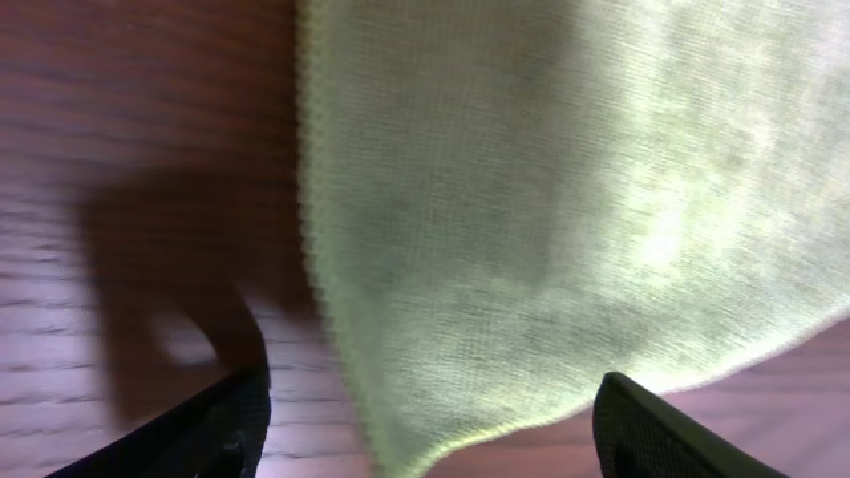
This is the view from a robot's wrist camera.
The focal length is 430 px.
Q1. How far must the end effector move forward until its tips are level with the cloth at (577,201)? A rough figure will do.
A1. About 4 centimetres.

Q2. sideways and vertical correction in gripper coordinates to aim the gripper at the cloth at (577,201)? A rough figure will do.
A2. 4 centimetres right; 3 centimetres up.

